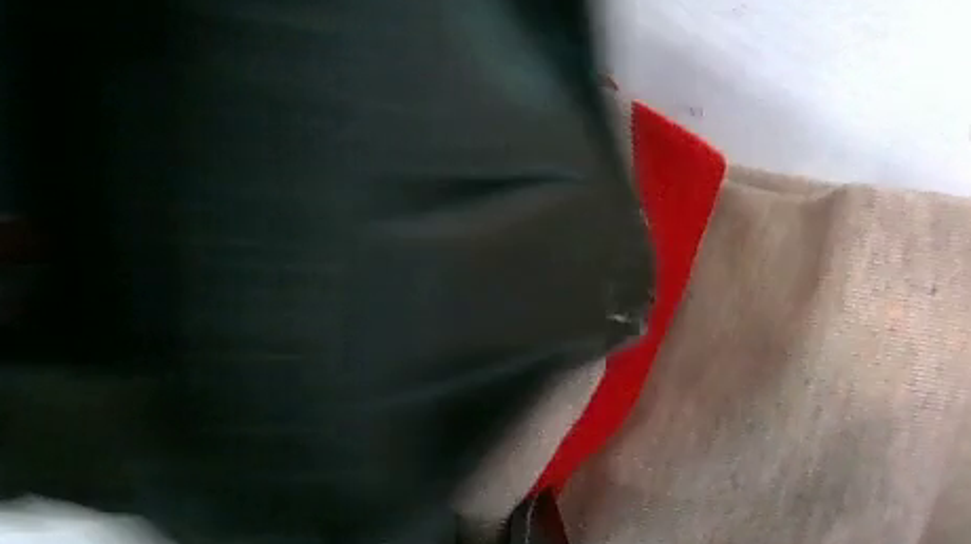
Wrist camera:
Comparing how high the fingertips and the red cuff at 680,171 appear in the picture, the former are lower.
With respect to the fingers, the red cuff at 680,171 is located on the right.
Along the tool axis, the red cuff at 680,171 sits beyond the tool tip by 3 cm.
